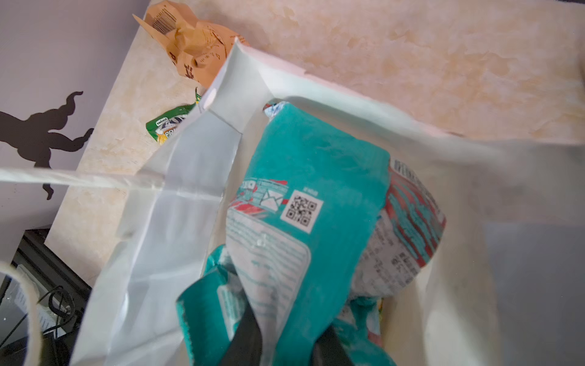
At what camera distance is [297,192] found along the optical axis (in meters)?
0.078

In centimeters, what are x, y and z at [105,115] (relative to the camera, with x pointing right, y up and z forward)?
(-40.2, 12.3, 46.2)

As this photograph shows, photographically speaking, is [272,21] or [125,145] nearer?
[272,21]

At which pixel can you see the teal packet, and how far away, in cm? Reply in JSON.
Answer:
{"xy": [316, 177], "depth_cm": 8.0}

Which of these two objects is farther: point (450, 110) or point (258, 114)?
point (450, 110)

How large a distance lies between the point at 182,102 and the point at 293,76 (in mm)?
398

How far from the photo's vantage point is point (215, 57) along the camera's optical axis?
11.56 inches

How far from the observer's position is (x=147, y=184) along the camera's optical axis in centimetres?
8.9

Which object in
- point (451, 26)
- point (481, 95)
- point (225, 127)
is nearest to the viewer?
point (225, 127)

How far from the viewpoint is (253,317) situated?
0.221ft

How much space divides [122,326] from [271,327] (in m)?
0.077

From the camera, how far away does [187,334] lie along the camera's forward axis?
0.256 feet

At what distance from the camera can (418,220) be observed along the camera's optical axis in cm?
8.3

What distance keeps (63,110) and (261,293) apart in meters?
0.653

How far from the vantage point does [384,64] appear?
12.70 inches

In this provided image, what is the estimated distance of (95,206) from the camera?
1.423 feet

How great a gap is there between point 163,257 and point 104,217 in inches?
17.65

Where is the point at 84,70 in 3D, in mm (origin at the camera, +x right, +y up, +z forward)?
(-458, 220, 469)
